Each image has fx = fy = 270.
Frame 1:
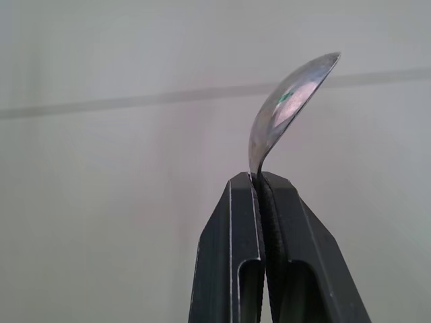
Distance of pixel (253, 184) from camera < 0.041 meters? No
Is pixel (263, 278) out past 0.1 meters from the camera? No
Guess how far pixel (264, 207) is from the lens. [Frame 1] Estimated at 0.076 meters.
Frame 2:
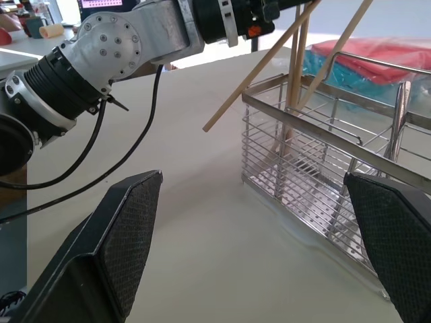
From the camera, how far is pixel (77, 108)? Somewhere near 0.248 meters.
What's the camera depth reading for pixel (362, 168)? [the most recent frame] About 0.224 meters from the camera.
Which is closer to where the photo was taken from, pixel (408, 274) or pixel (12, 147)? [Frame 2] Pixel (408, 274) is nearer the lens.
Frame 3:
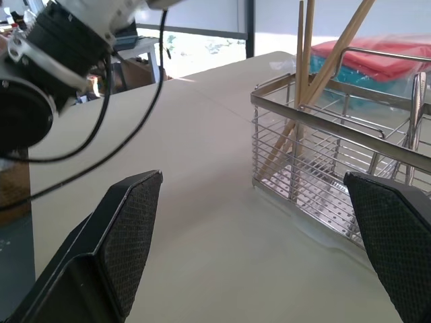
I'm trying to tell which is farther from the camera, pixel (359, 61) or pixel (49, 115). Pixel (359, 61) lies farther out.
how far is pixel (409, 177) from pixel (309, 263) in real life Estimated: 0.126 meters.
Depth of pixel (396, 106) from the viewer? Approximately 0.247 meters.
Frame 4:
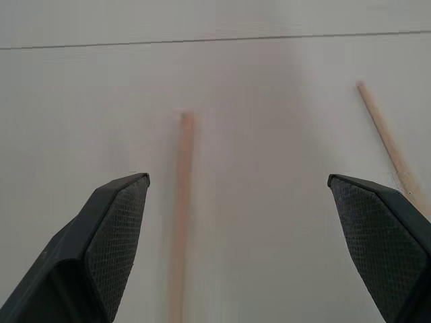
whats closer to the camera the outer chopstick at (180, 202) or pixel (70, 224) Pixel (70, 224) is nearer.
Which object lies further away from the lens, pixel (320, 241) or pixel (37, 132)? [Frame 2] Pixel (320, 241) is more distant.
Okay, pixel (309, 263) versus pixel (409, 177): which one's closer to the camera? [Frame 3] Pixel (409, 177), by the look of it.
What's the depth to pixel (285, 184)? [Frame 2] That's 0.322 meters.
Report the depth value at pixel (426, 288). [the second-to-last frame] Somewhere near 0.062 meters.
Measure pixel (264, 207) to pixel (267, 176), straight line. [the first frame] Around 0.013 meters, point to point.
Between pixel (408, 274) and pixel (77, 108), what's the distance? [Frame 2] Just about 0.266 meters.
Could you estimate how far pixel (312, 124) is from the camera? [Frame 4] Somewhere near 0.166 meters.
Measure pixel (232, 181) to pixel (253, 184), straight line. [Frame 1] Best guess: 0.009 meters.
